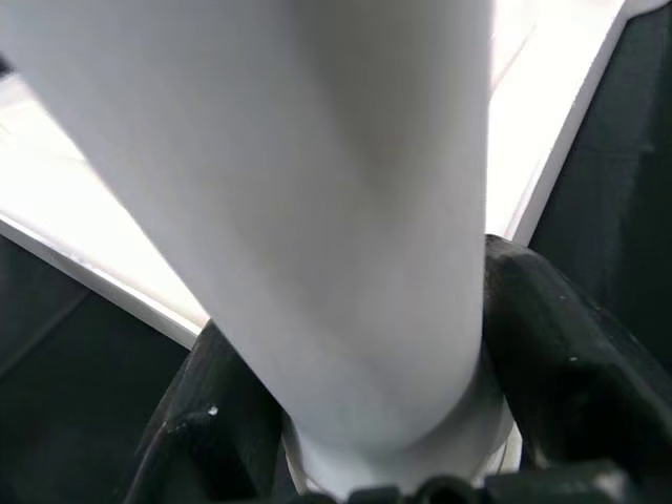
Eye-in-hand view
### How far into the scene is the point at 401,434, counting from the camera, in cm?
6.2 centimetres

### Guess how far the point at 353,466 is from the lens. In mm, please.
67 millimetres

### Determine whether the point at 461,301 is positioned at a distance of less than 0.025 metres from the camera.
no

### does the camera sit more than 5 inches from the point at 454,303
no

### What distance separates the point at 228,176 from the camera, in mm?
52 millimetres

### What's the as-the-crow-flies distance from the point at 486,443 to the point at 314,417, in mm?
30 millimetres

